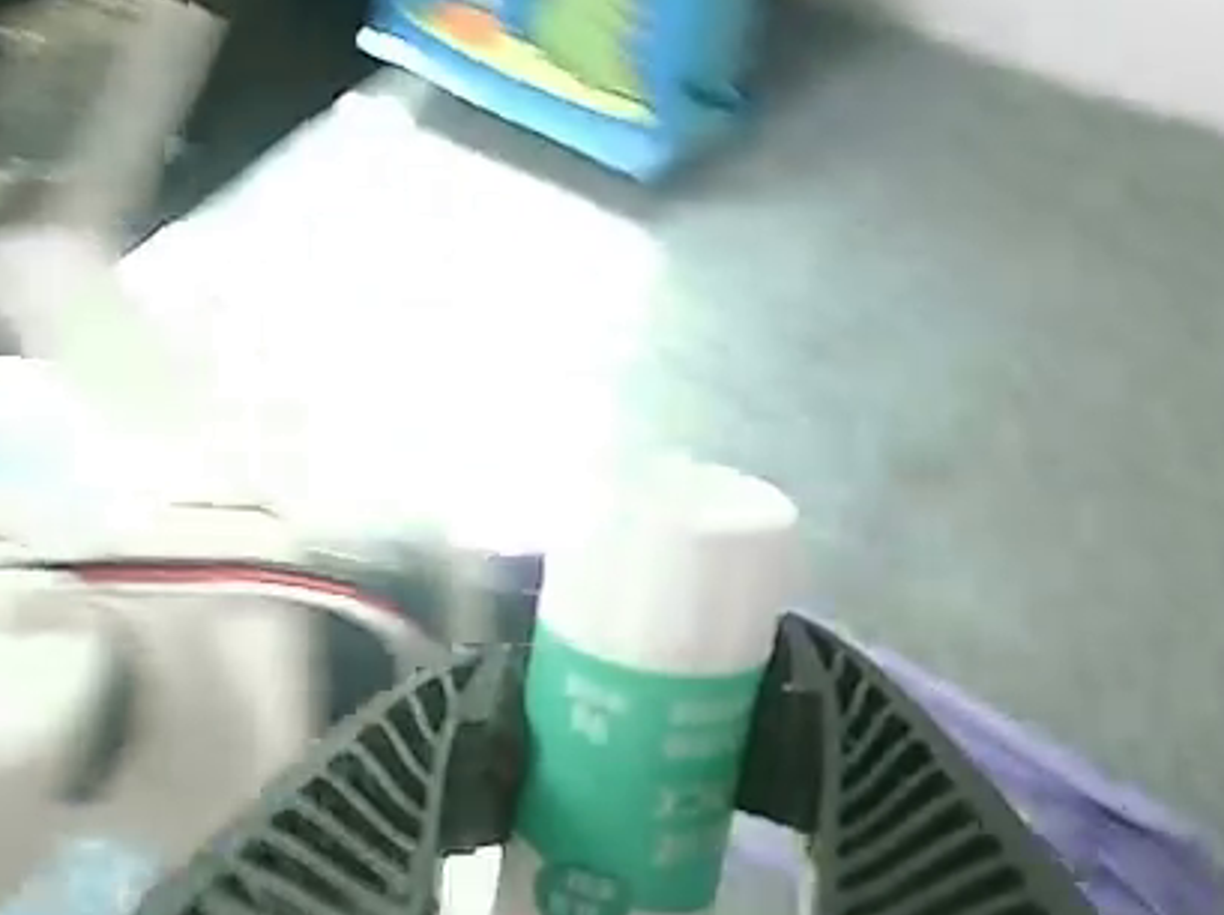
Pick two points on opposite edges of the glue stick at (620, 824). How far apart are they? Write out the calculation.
True span ≈ 2.0 cm
Edge pixels: (523, 805), (725, 845)
Span in pixels = sqrt((725 - 523)^2 + (845 - 805)^2) = 206 px
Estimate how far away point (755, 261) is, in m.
0.604
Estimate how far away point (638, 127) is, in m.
0.649
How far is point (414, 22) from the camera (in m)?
0.739
